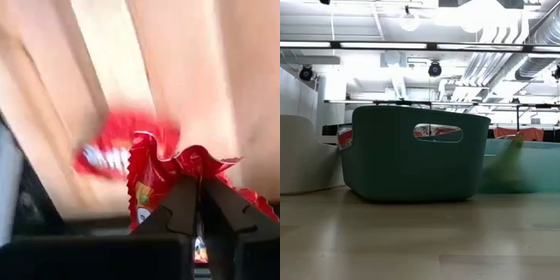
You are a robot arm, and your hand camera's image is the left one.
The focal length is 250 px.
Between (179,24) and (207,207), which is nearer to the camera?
(207,207)

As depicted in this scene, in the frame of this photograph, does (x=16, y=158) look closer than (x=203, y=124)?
No

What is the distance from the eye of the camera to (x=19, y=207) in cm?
24.4

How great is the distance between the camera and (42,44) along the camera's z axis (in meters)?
0.179

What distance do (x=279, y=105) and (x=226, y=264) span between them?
12.3cm

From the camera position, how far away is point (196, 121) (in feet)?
0.568

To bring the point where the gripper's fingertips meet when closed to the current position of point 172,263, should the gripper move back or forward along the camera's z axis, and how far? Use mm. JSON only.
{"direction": "back", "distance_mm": 71}

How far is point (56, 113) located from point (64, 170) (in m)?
0.054

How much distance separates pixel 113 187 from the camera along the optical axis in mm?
224

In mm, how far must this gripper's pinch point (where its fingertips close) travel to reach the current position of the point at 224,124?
75

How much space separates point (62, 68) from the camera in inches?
7.22

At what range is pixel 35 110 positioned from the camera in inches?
8.19

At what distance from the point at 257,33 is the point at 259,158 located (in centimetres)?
8.5

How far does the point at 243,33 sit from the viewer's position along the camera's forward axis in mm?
139

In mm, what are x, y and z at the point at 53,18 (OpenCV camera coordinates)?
(-54, -77, 168)

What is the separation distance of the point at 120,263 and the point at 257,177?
171 mm

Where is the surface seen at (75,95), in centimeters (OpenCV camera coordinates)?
(-4.6, -3.2, 19.0)

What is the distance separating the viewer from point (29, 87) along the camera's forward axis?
199mm

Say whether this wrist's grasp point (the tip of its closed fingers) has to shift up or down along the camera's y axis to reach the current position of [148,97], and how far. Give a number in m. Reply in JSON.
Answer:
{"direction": "up", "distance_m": 0.048}

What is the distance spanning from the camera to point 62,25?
0.553 feet

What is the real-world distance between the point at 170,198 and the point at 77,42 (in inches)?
5.24

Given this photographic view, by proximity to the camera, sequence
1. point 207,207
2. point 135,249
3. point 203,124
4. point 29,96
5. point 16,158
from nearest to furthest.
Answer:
point 135,249 < point 207,207 < point 203,124 < point 29,96 < point 16,158

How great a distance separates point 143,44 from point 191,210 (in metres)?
0.121

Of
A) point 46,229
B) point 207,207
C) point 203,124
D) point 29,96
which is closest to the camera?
point 207,207

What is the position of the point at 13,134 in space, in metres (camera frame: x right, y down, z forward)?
(-0.104, -0.005, 0.226)

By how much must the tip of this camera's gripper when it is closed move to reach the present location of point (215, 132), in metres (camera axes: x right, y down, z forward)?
(0.028, -0.024, 0.066)
